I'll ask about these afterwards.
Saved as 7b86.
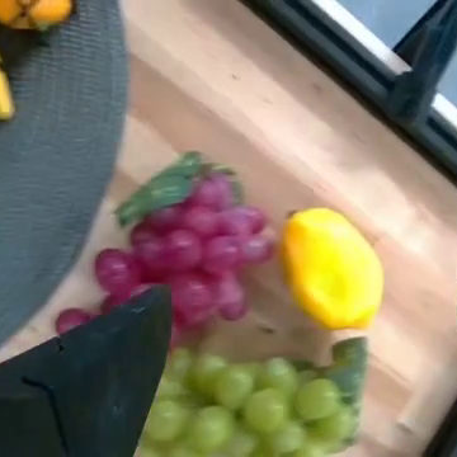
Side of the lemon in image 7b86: right.
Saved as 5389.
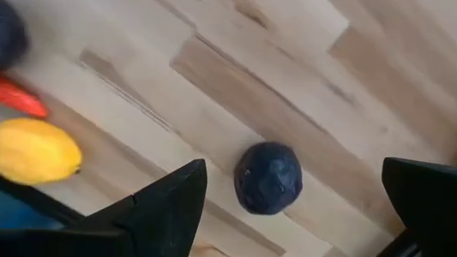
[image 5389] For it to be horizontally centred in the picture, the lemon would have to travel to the right.
